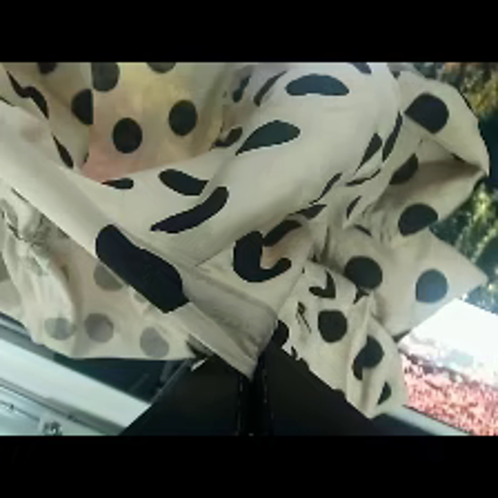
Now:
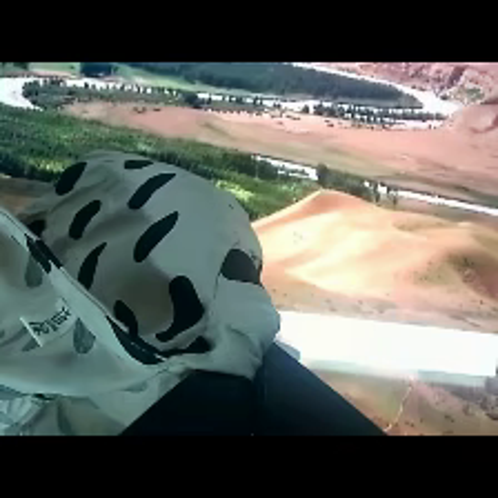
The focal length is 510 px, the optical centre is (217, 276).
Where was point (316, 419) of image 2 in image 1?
on the gripper
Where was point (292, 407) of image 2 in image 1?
on the gripper
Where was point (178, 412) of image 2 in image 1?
on the gripper
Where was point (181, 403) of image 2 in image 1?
on the gripper
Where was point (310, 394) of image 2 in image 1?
on the gripper
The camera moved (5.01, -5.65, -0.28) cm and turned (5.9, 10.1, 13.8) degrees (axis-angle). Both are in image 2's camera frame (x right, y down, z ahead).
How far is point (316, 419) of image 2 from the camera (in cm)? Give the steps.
Same point in image 1: it moves with the camera, so can't triangulate
Depth by eye ~ 10.7 cm
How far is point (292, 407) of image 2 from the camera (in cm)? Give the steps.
Same point in image 1: it moves with the camera, so can't triangulate
Depth by eye ~ 11.5 cm
